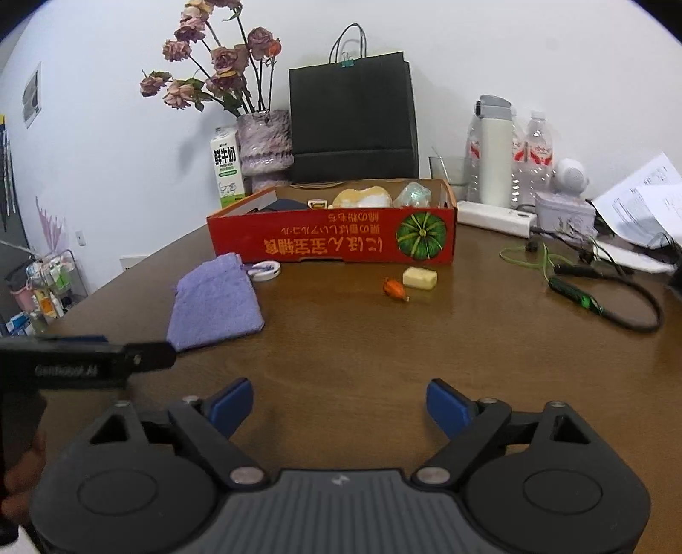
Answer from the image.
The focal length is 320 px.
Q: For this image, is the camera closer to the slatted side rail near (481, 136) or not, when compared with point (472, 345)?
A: I can't tell, because I don't see any slatted side rail.
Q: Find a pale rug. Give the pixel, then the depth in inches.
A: I can't tell, because I don't see any pale rug.
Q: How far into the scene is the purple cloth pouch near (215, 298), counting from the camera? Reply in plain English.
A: Its depth is about 12.8 inches.
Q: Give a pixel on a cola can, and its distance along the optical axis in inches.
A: I can't find the cola can in this picture.
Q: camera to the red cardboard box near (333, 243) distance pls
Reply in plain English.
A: That's 15.0 inches.
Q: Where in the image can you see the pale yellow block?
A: (420, 278)
